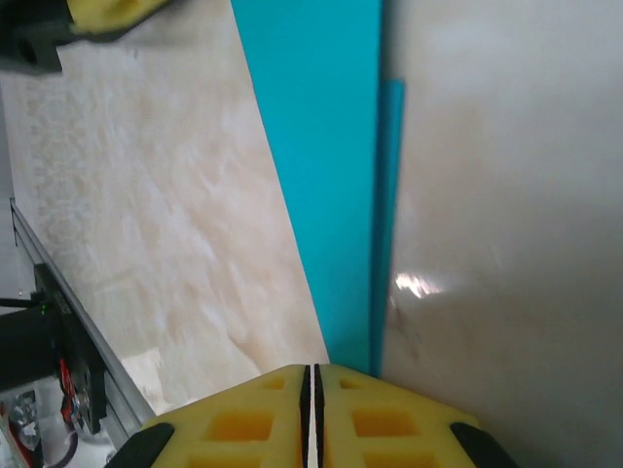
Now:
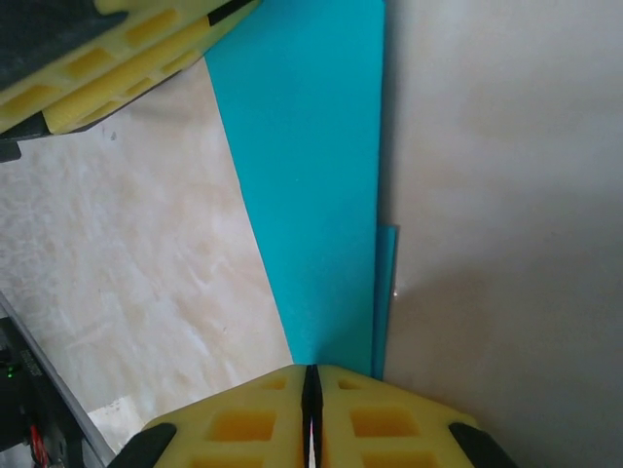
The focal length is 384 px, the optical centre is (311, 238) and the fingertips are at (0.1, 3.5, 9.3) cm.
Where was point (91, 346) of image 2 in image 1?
[117, 293]
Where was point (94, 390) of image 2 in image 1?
[120, 332]
